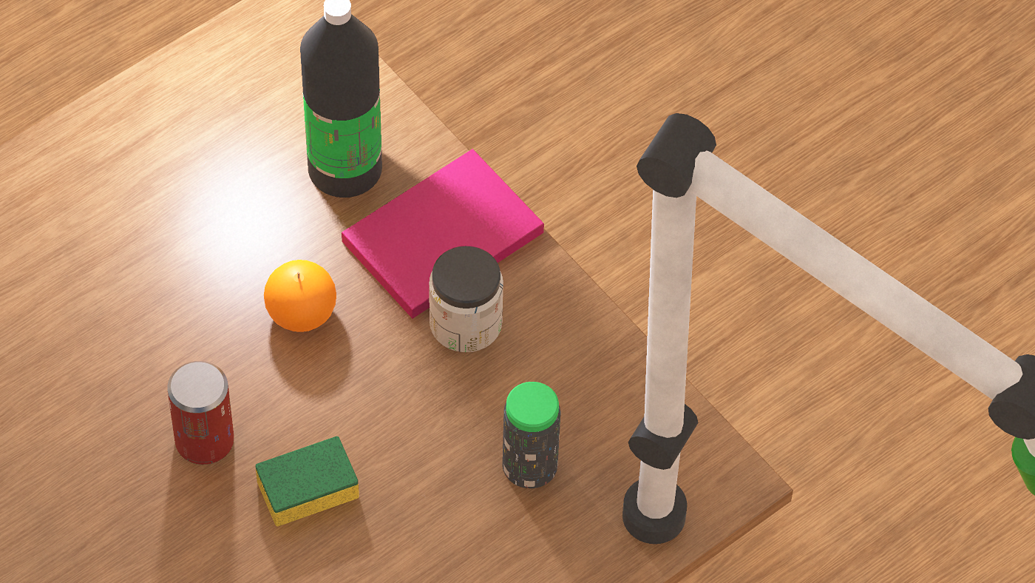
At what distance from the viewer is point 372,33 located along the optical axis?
11.833 ft

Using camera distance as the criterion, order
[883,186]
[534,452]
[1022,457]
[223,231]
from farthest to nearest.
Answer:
1. [883,186]
2. [223,231]
3. [534,452]
4. [1022,457]

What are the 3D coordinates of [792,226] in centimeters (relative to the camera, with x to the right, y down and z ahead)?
(25.3, -6.0, 295.5)

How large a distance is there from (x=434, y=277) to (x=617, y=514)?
0.335 meters

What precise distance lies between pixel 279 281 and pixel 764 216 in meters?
0.838

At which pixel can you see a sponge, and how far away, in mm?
[307, 481], 3527 mm

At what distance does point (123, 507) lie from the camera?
354.8 centimetres

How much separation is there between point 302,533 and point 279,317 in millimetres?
259

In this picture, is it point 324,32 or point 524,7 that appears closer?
point 324,32

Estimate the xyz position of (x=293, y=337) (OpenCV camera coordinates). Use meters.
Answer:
(-0.257, 0.052, 3.671)

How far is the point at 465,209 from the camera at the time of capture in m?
3.745

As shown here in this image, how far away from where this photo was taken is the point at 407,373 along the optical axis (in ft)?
11.967

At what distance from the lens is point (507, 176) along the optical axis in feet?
15.264

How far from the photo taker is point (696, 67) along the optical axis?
4.764 meters

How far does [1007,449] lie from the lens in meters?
4.421

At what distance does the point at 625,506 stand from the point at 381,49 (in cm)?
142.1

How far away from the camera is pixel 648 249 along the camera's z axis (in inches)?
180.64

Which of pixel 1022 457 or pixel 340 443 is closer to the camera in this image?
pixel 1022 457
